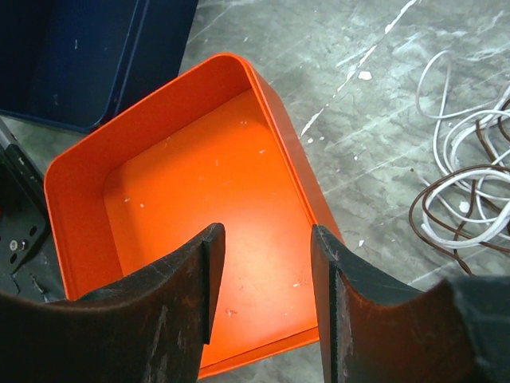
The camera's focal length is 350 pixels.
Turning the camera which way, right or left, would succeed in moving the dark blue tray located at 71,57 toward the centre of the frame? Left.
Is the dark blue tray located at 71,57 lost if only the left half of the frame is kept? No.
